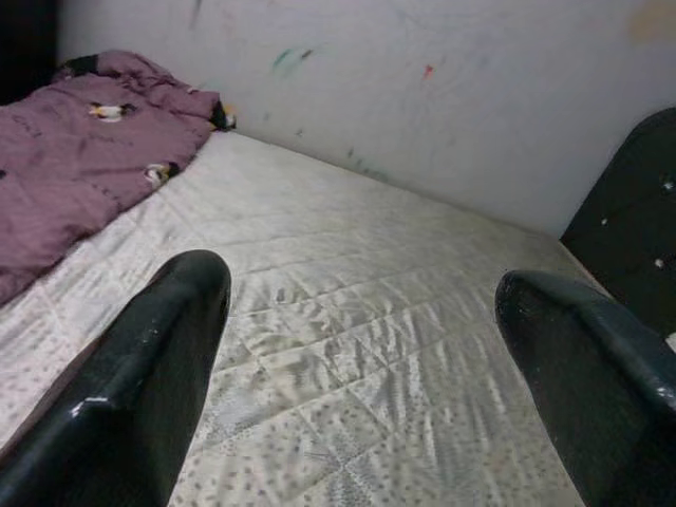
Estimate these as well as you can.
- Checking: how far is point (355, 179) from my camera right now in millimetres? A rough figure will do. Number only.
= 1388
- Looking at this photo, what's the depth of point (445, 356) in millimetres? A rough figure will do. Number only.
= 753
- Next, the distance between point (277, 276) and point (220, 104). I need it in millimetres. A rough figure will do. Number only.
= 755
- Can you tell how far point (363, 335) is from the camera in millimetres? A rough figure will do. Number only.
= 725
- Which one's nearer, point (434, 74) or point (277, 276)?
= point (277, 276)
